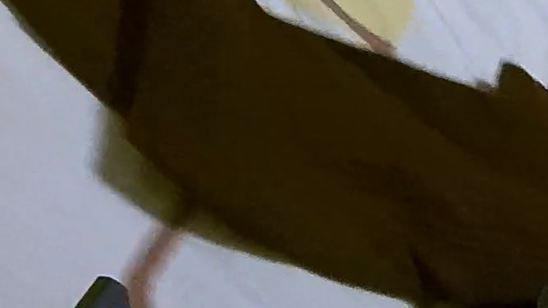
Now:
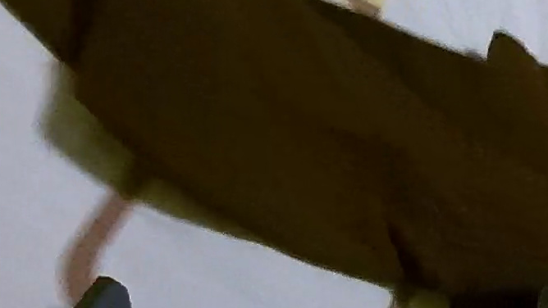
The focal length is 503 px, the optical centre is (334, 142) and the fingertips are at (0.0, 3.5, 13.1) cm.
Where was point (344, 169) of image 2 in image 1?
[368, 197]
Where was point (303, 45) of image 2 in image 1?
[327, 86]
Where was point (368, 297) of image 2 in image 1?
out of view
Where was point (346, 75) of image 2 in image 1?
[367, 112]
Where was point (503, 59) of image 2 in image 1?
[511, 88]
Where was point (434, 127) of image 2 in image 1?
[448, 156]
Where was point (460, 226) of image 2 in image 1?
[474, 244]
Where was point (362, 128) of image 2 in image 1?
[383, 159]
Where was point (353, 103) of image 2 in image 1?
[374, 138]
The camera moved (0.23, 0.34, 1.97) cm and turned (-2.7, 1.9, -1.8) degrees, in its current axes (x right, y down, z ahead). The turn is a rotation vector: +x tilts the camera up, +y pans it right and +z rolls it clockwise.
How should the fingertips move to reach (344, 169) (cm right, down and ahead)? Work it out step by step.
Same point in image 1: (368, 197)
Lens distortion: small
With the camera's turn undone = (368, 197) rotated by (2.7, -1.9, 1.8) degrees = (350, 174)
Shift in x = 350 - 344 = 6 px, too small to triangulate
Estimated depth: about 17.5 cm
Right of the camera = (x - centre x) * depth / focal length = (344 - 334) * 17.5 / 503 = 0.3 cm
Down from the camera = (y - centre y) * depth / focal length = (169 - 142) * 17.5 / 503 = 0.9 cm
From the fingertips = (right, down, depth) - fingertips = (0.3, 0.9, 17.5) - (0.0, 3.5, 13.1) = (0.3, -2.6, 4.4) cm
Between the fingers? no
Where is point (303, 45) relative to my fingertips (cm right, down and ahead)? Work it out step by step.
Same point in image 1: (327, 86)
Lens distortion: too large to triangulate
Estimated depth: about 18.7 cm
Right of the camera = (x - centre x) * depth / focal length = (303 - 334) * 18.7 / 503 = -1.2 cm
Down from the camera = (y - centre y) * depth / focal length = (45 - 142) * 18.7 / 503 = -3.6 cm
From the fingertips = (right, down, depth) - fingertips = (-1.2, -3.6, 18.7) - (0.0, 3.5, 13.1) = (-1.2, -7.1, 5.6) cm
Between the fingers? no
